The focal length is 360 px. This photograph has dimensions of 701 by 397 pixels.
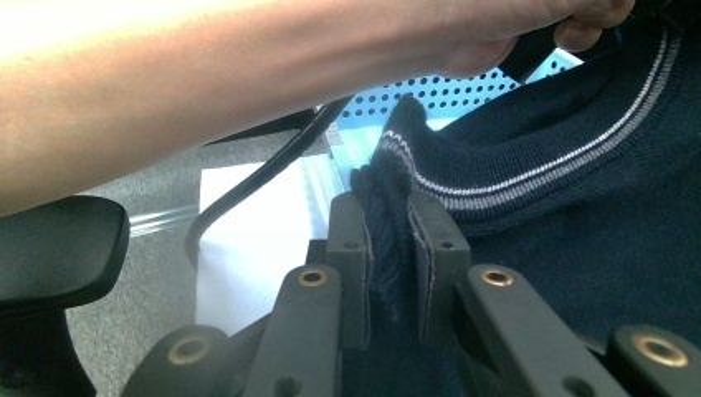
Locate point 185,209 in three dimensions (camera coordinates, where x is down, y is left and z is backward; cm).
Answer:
(4.1, 57.8, -126.6)

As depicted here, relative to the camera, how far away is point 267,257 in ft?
0.97

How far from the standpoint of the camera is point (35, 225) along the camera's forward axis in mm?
244

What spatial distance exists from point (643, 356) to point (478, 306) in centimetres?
2.4

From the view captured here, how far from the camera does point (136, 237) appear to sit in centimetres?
117.7

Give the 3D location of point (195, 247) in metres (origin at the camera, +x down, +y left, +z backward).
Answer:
(0.042, 0.129, -0.300)

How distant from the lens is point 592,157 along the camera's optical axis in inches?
5.40

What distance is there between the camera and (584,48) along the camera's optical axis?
151 mm

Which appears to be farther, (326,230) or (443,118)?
(443,118)

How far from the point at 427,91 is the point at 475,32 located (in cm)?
32.3

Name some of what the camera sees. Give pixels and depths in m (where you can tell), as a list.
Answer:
- black chair armrest [58,248]: 0.234 m
- knit [397,174]

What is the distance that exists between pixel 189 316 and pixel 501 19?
3.469 feet

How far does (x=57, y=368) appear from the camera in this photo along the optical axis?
0.31 m

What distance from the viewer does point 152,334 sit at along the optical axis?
939 millimetres

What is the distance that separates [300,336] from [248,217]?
280mm

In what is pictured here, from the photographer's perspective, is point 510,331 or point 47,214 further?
point 47,214

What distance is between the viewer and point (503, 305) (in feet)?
0.21
